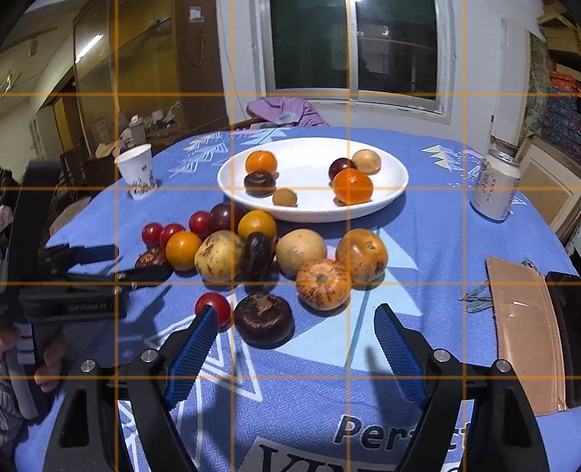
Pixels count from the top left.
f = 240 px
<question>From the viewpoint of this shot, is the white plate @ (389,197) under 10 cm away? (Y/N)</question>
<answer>N</answer>
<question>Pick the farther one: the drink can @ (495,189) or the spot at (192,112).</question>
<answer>the spot at (192,112)</answer>
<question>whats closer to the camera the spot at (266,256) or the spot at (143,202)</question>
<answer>the spot at (266,256)</answer>
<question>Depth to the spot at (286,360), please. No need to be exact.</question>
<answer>around 14 cm</answer>
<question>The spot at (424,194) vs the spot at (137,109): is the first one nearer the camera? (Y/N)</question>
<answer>Y</answer>
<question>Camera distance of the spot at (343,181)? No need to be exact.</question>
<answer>around 25 cm</answer>
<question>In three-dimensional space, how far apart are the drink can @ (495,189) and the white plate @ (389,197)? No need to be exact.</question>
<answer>around 17 cm</answer>
